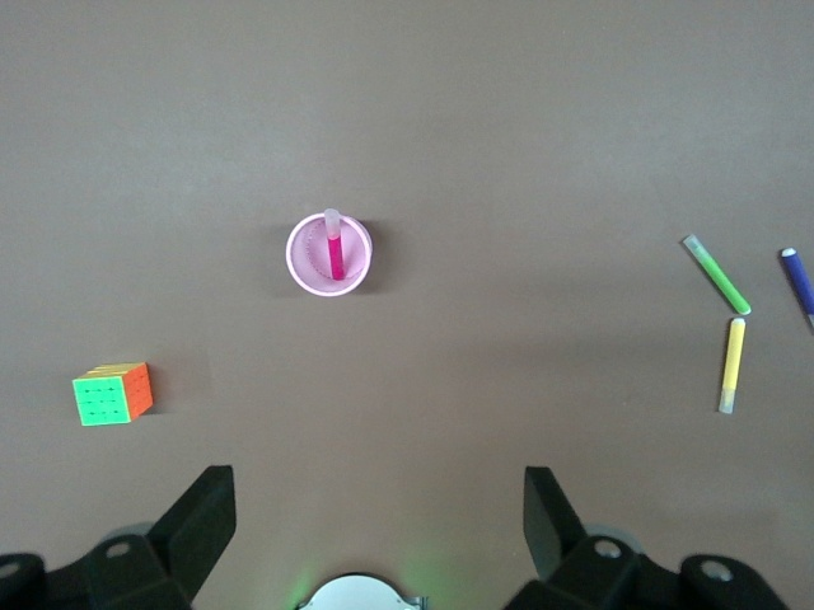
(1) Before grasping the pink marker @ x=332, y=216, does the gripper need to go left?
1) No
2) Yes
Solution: 2
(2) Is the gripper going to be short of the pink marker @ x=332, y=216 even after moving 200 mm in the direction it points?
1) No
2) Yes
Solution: 2
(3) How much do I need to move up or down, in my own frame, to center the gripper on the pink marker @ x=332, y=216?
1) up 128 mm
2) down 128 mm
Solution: 1
